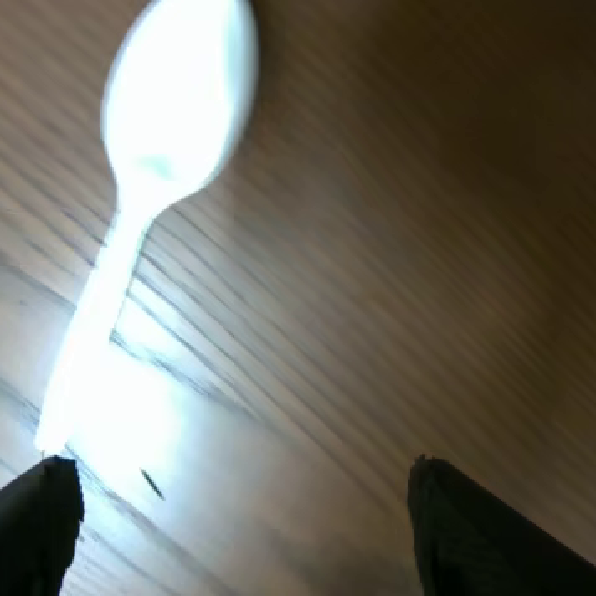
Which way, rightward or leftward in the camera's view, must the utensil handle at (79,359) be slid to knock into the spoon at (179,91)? rightward
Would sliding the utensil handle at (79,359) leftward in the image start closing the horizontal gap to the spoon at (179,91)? no
